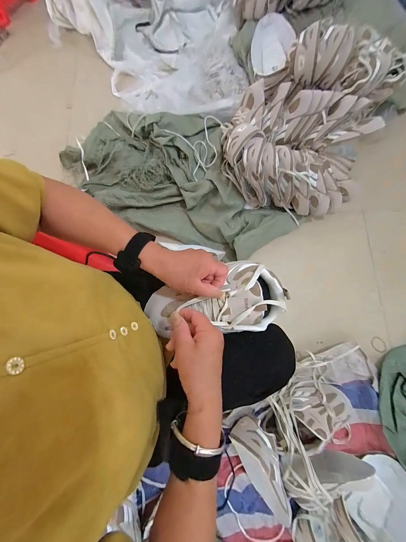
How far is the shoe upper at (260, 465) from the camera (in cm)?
58.8
